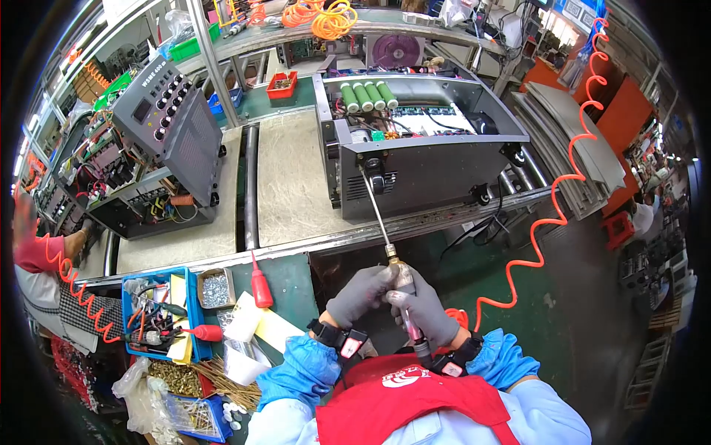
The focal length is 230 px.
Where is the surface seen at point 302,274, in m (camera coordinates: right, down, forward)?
(-0.150, 0.155, 0.595)

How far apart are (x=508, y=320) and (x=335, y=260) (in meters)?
1.43

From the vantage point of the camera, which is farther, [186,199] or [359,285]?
[186,199]

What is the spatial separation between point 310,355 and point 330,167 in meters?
0.44

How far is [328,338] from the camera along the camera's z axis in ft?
1.12

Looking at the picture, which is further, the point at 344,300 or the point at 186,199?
the point at 186,199

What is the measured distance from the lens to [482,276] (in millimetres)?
1444

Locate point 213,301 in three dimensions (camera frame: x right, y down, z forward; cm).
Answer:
(-41.3, 23.9, 52.4)

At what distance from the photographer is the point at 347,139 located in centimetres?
42.5

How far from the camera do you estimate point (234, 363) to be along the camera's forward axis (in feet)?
1.36

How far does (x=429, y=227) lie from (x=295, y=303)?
1.590 feet

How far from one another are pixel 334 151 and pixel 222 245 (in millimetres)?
493

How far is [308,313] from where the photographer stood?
1.830 ft

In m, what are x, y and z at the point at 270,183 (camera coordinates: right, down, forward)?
(-0.306, -0.119, 0.752)

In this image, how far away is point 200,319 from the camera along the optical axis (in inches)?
19.09

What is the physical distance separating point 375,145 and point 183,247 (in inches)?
28.31

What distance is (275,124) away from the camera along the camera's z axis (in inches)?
34.98

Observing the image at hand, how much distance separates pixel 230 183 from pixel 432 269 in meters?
1.30

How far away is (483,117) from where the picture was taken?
0.64m

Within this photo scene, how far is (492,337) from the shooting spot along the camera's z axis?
311 mm
